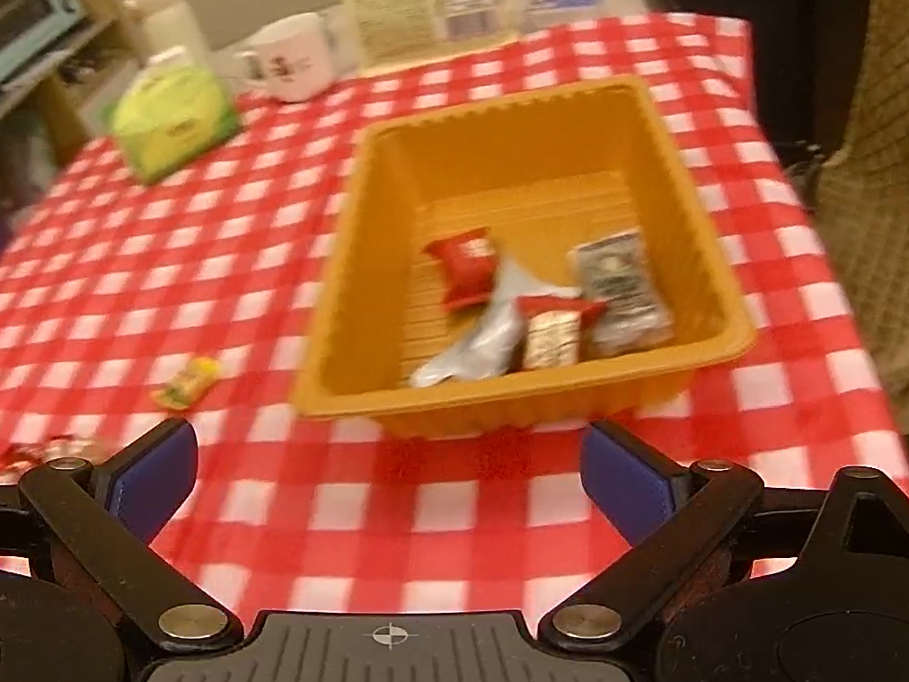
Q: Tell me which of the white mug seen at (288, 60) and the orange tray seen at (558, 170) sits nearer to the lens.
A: The orange tray.
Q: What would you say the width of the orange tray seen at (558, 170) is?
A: 216 millimetres.
